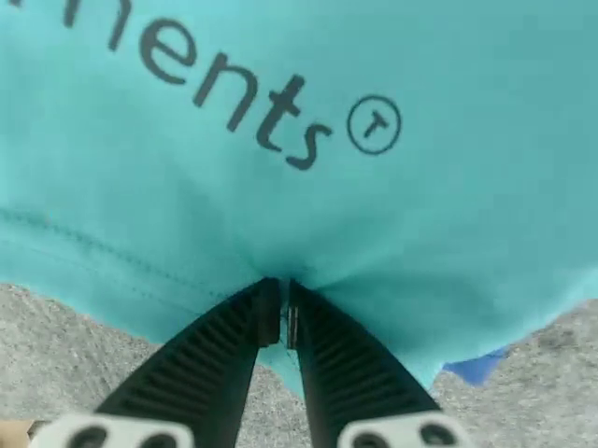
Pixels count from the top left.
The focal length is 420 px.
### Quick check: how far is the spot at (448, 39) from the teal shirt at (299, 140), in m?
They're about 0.034 meters apart.

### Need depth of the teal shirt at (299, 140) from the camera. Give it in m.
0.089 meters, roughly.

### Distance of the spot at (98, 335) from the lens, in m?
Its depth is about 0.197 meters.

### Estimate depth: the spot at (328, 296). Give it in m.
Roughly 0.113 meters.

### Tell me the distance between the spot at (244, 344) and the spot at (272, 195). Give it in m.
About 0.037 meters, straight-line.

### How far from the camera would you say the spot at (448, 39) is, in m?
0.073 meters, roughly.

